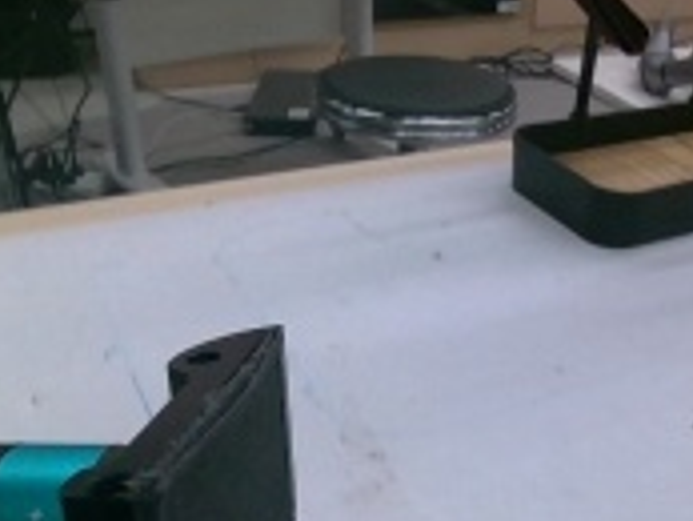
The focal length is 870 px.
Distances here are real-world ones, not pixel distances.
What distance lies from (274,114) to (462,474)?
2.17m

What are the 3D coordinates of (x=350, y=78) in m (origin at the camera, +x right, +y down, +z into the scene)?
(0.013, -0.277, 1.386)

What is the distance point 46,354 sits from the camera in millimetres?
341

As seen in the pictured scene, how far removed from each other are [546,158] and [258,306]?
165 mm

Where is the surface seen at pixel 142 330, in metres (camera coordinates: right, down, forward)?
(-0.078, 0.028, 0.355)

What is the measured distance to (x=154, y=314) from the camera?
0.37 meters

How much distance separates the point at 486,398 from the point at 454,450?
0.03 metres

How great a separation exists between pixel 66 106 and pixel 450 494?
2.55m

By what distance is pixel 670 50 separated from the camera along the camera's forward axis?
108.29 inches

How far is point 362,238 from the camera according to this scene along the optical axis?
422mm

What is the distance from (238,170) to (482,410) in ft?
6.25

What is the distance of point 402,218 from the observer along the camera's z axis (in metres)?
0.44

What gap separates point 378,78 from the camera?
1.39 m

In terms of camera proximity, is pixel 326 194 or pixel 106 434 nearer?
pixel 106 434

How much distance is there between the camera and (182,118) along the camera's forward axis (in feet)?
8.12

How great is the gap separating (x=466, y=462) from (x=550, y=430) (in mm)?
34

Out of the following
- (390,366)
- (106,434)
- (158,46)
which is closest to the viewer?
(106,434)

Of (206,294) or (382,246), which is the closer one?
(206,294)

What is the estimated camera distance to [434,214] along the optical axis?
445 mm

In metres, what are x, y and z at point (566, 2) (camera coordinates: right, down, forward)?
(0.775, -0.901, 3.047)

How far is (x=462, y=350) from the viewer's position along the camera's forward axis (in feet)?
1.11

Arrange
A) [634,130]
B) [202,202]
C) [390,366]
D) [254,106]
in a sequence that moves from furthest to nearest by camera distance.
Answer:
[254,106] → [634,130] → [202,202] → [390,366]
